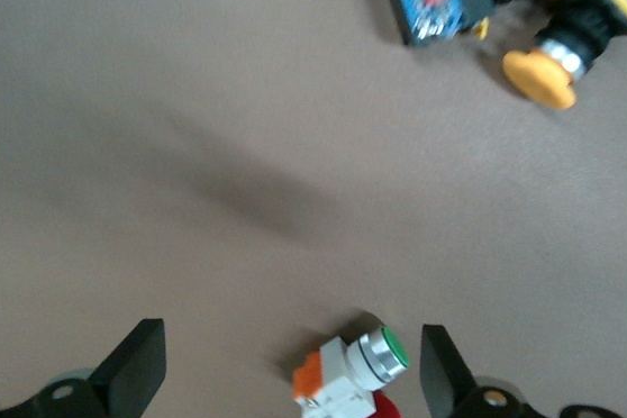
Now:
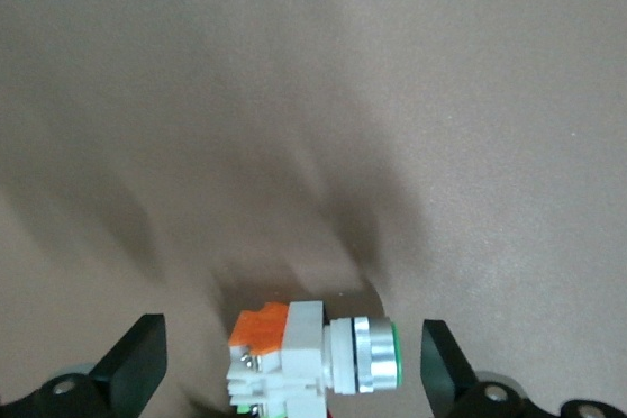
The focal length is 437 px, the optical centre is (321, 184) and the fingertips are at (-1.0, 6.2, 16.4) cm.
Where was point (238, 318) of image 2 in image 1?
[294, 378]
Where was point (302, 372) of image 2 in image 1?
[343, 392]
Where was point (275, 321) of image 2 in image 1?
[315, 367]
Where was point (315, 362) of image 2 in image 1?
[346, 383]
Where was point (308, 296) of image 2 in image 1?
[328, 337]
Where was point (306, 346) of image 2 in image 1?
[336, 376]
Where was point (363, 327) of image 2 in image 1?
[366, 342]
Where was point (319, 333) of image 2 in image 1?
[342, 361]
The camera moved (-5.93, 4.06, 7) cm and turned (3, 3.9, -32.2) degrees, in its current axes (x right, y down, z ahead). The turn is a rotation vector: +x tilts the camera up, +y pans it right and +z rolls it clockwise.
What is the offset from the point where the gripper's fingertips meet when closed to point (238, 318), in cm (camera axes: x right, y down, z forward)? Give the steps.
Match in image 1: (294, 378)
Lens distortion: small
Without the rotation = (294, 378) rotated by (-3, -3.9, 32.2) degrees = (155, 353)
Parallax in x = 155 - 238 = -83 px
Pixels from centre = 155 - 321 = -166 px
Depth = (focal length * move right - pixels from centre * move ahead) / parallax = (437 * (-5.93) - (-166) * 7) / (-83) = (-2591.41 - (-1162)) / (-83) = -1429.41 / (-83) = 17.2 cm
Right of the camera = (x - centre x) * depth / focal length = (238 - 321) * 17.2 / 437 = -3.3 cm
Down from the camera = (y - centre y) * depth / focal length = (318 - 184) * 17.2 / 437 = 5.3 cm
Offset = (right, down, depth) - fingertips = (-3.3, 5.3, 17.2) - (-1.0, 6.2, 16.4) = (-2.3, -0.9, 0.8) cm
Is that point where the fingertips would close? maybe
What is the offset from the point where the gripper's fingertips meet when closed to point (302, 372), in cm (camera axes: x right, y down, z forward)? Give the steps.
Match in image 1: (343, 392)
Lens distortion: small
Without the rotation = (343, 392) rotated by (-3, -3.9, 32.2) degrees = (190, 392)
Parallax in x = 190 - 302 = -112 px
Pixels from centre = 190 - 321 = -131 px
Depth = (focal length * move right - pixels from centre * move ahead) / parallax = (437 * (-5.93) - (-131) * 7) / (-112) = (-2591.41 - (-917)) / (-112) = -1674.41 / (-112) = 15.0 cm
Right of the camera = (x - centre x) * depth / focal length = (302 - 321) * 15.0 / 437 = -0.7 cm
Down from the camera = (y - centre y) * depth / focal length = (372 - 184) * 15.0 / 437 = 6.5 cm
Offset = (right, down, depth) - fingertips = (-0.7, 6.5, 15.0) - (-1.0, 6.2, 16.4) = (0.3, 0.3, -1.4) cm
Is that point where the fingertips would close? yes
